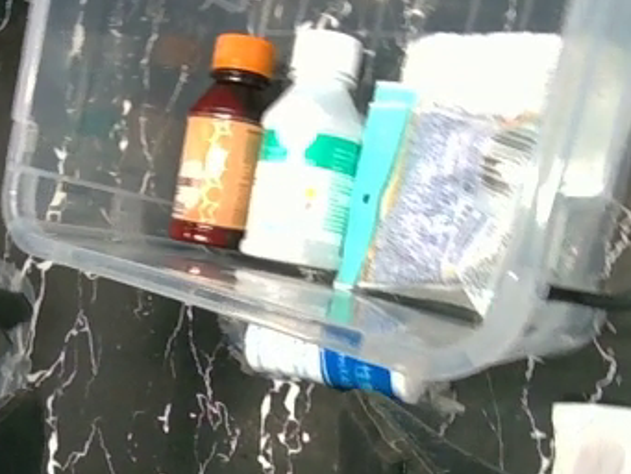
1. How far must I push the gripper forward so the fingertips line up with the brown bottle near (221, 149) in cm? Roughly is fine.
19
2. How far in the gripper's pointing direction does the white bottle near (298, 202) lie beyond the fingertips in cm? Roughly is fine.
15
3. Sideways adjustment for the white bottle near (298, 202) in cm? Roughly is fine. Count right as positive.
4
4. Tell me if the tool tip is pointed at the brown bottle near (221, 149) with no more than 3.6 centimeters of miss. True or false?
false
